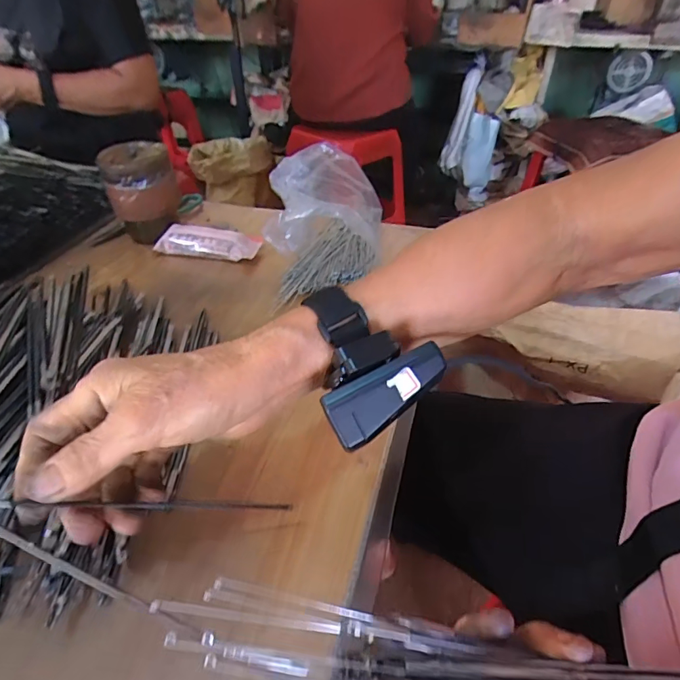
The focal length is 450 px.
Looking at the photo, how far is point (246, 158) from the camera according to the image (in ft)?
5.820

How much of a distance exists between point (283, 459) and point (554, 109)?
103.52 inches

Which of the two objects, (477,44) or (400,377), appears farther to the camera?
(477,44)

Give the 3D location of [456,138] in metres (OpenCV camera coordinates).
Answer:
(0.497, -0.860, 1.918)

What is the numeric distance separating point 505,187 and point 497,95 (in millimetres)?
400

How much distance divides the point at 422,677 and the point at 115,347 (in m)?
0.349

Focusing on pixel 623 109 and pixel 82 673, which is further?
pixel 623 109

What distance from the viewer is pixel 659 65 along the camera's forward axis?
1745 mm

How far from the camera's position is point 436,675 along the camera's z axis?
182mm

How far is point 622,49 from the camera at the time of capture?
1.719 meters

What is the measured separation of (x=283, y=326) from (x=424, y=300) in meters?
0.085

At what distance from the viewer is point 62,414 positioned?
9.00 inches

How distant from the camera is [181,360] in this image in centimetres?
22.9

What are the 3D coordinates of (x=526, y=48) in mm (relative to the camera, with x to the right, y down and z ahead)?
(757, -1187, 1831)

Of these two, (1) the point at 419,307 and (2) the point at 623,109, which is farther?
(2) the point at 623,109

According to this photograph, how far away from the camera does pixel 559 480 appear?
0.372 meters

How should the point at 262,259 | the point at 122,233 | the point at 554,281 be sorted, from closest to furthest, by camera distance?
1. the point at 554,281
2. the point at 262,259
3. the point at 122,233

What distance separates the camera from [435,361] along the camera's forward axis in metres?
0.237

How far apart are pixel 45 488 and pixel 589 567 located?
34.3 cm

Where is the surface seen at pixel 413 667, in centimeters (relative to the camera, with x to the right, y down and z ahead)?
(3.0, 13.4, 18.3)

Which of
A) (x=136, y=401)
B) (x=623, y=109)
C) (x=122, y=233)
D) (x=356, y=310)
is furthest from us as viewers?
(x=623, y=109)

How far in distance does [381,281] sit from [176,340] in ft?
0.858

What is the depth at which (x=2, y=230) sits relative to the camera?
1.661 ft
